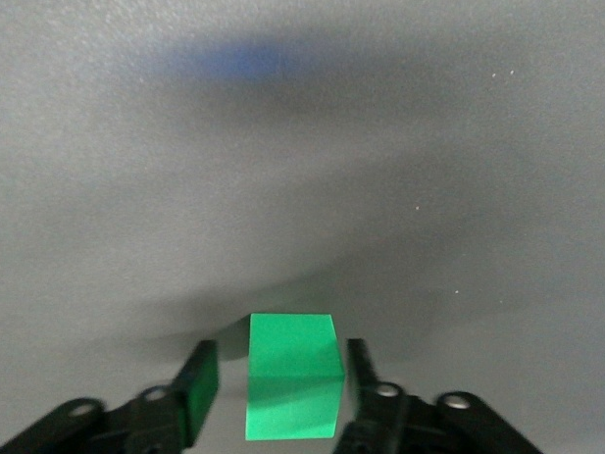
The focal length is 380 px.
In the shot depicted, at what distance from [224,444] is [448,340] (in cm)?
12.3

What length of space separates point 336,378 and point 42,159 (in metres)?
0.124

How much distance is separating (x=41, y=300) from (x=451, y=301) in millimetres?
168

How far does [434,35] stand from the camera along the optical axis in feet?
0.397

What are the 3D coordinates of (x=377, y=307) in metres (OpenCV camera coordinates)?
(0.032, 0.035, 0.163)

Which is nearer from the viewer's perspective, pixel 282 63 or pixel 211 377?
pixel 282 63

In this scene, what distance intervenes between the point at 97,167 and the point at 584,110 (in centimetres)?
17.3

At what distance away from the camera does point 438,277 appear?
160 mm

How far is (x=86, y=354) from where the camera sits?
0.524 ft

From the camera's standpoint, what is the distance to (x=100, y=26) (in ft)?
0.368

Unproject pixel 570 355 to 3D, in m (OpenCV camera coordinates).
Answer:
(0.134, 0.064, 0.186)

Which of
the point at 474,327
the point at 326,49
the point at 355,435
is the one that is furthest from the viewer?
the point at 474,327

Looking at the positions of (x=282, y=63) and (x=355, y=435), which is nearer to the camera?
(x=355, y=435)

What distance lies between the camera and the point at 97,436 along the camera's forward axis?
0.103 metres

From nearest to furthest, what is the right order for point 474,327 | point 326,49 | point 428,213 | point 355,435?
point 355,435 → point 326,49 → point 428,213 → point 474,327

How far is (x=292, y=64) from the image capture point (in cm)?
12.1

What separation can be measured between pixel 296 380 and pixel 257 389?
0.55 inches

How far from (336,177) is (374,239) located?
30 millimetres

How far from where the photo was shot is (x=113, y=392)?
0.170m

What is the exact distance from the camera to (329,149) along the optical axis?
0.133m

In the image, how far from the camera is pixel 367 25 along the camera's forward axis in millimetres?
118

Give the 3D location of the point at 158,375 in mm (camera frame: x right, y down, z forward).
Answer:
(-64, 66, 168)

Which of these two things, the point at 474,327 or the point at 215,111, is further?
the point at 474,327
